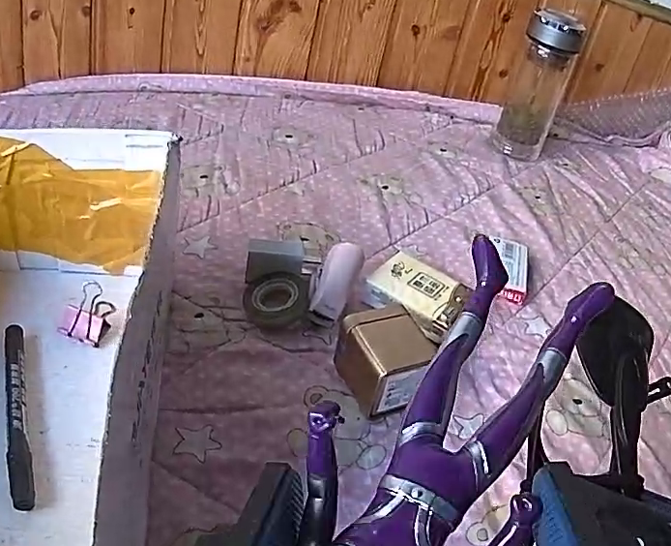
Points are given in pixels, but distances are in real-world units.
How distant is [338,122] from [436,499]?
0.626 meters

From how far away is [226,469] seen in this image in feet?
1.068

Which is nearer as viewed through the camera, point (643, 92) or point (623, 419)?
point (623, 419)

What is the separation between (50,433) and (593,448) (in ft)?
1.164

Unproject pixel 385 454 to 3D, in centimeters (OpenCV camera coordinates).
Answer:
(2.9, 11.0, 34.9)

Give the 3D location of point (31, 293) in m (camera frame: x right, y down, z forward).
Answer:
(-0.229, 0.011, 0.405)

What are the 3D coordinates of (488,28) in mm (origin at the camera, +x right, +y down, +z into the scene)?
(189, -321, 708)

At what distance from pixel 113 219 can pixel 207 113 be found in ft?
0.969

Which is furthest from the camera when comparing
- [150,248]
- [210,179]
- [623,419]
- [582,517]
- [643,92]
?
[643,92]

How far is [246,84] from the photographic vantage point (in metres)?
0.711

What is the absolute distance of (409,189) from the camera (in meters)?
0.596

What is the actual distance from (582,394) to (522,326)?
7.8 cm

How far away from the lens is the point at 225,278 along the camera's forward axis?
17.85 inches

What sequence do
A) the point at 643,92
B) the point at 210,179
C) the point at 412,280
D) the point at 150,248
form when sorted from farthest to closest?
1. the point at 643,92
2. the point at 210,179
3. the point at 412,280
4. the point at 150,248

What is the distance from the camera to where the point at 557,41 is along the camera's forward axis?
0.615m

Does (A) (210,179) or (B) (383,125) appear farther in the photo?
(B) (383,125)

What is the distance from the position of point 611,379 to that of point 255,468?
220mm

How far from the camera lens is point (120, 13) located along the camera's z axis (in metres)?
0.636

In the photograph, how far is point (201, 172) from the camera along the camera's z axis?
56.4 cm

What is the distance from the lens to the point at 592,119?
797 millimetres

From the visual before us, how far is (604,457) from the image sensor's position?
363mm

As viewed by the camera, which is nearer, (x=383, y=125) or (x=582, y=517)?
(x=582, y=517)

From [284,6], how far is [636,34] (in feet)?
1.603
